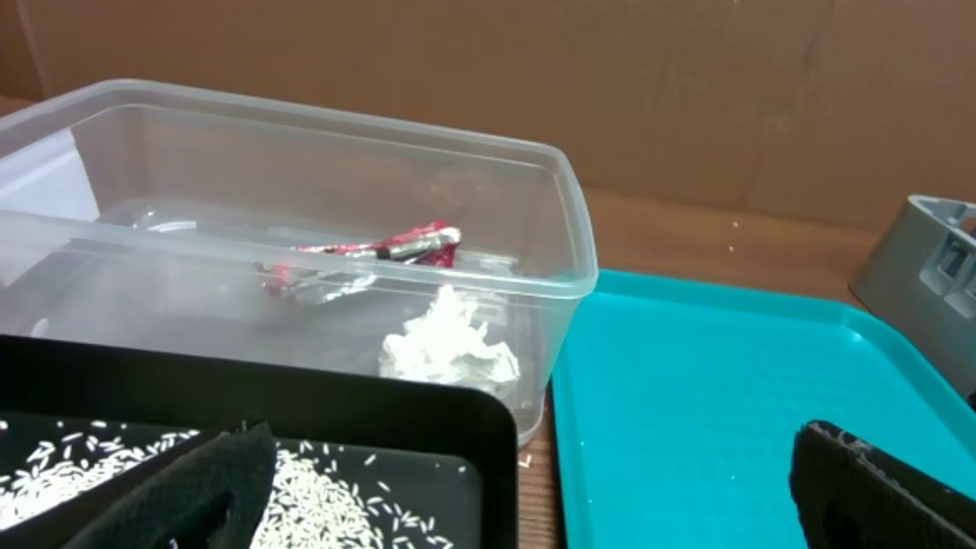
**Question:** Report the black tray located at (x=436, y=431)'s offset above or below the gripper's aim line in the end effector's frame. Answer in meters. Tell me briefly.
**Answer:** Move the gripper 0.131 meters down.

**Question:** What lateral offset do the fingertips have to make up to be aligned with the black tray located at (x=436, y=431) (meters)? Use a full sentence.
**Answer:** With respect to the gripper tips, the lateral displacement of the black tray is 0.050 meters to the left.

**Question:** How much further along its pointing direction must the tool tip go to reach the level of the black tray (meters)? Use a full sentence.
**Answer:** The approach depth from the fingertips to the black tray is about 0.135 meters.

